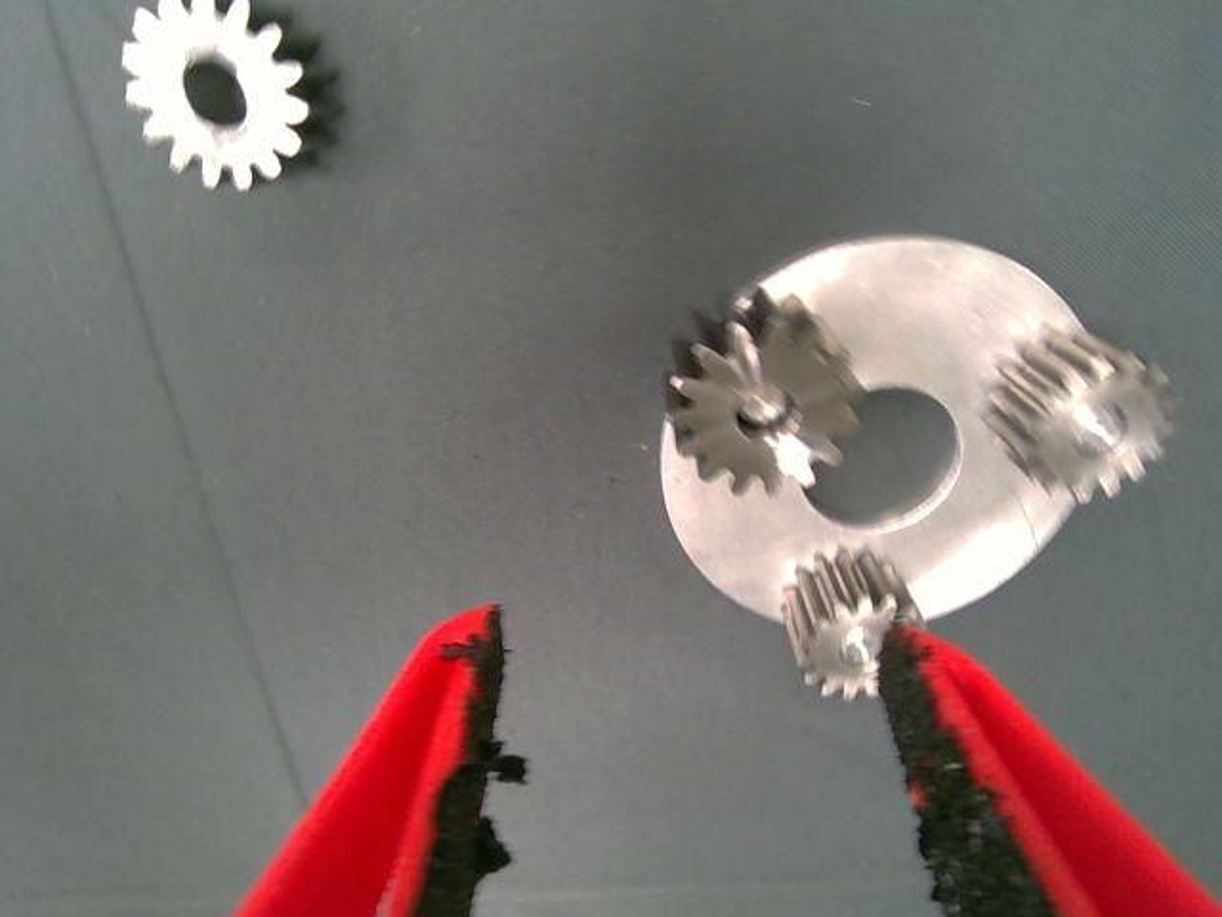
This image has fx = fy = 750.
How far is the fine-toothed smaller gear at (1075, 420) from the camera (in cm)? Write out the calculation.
True span: about 4.1 cm
Edge pixels: (1045, 486), (1111, 346)
Span in the image = sqrt((1111 - 1045)^2 + (486 - 346)^2) = 155 px
Depth = focal length * true span / span in the image = 750 * 4.1 / 155 = 19.8 cm
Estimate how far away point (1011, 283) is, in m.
0.210
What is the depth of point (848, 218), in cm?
21.0
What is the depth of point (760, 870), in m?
0.347
